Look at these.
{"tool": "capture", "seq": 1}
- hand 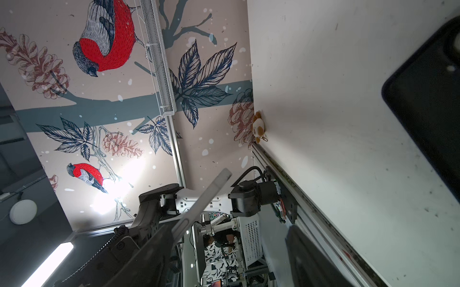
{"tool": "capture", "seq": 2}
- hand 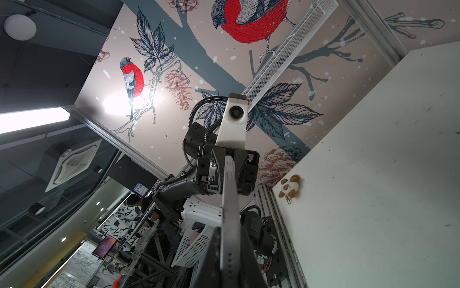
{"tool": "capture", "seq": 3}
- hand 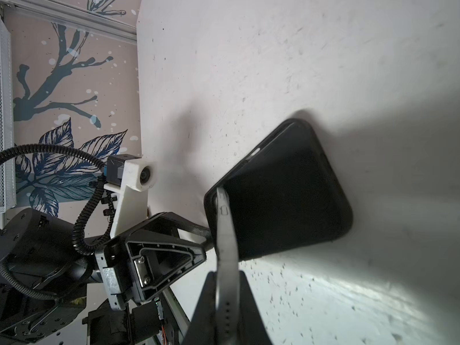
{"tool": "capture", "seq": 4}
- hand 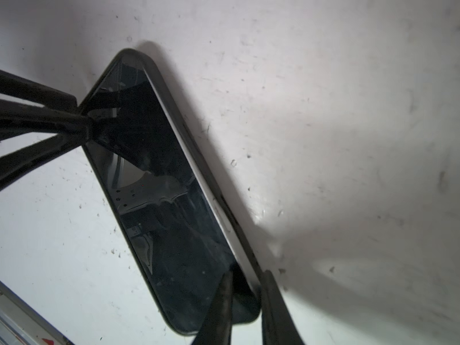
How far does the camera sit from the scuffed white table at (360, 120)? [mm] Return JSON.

{"estimate_mm": 76}

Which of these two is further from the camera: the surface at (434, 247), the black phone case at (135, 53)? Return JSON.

{"estimate": "black phone case at (135, 53)"}

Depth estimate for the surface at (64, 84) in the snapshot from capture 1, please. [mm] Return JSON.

{"estimate_mm": 623}

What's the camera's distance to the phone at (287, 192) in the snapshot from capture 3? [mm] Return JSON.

{"estimate_mm": 132}

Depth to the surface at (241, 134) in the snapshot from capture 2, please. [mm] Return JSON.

{"estimate_mm": 250}

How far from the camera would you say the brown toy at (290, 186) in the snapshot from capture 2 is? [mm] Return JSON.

{"estimate_mm": 602}

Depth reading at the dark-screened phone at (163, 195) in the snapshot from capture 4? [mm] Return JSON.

{"estimate_mm": 113}

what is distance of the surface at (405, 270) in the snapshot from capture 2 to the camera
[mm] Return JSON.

{"estimate_mm": 278}

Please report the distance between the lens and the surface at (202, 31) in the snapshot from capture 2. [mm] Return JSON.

{"estimate_mm": 649}

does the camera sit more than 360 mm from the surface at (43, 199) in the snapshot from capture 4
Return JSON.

{"estimate": false}

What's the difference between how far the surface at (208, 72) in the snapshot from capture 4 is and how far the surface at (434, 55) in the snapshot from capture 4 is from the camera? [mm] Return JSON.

{"estimate_mm": 36}

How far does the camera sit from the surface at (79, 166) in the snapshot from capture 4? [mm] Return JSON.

{"estimate_mm": 153}

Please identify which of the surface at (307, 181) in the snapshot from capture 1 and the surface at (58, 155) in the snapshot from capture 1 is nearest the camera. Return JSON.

{"estimate": "surface at (307, 181) in the snapshot from capture 1"}

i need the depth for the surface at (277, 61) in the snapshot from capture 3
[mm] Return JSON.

{"estimate_mm": 140}

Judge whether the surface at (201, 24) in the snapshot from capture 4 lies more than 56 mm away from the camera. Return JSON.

{"estimate": true}

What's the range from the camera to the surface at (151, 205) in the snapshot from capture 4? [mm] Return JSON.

{"estimate_mm": 119}

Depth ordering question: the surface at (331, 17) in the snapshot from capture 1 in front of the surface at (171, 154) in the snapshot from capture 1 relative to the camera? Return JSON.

{"estimate": true}

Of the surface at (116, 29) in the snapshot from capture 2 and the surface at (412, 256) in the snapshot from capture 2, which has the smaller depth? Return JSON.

{"estimate": "surface at (412, 256) in the snapshot from capture 2"}

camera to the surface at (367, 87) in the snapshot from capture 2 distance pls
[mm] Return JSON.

{"estimate_mm": 680}

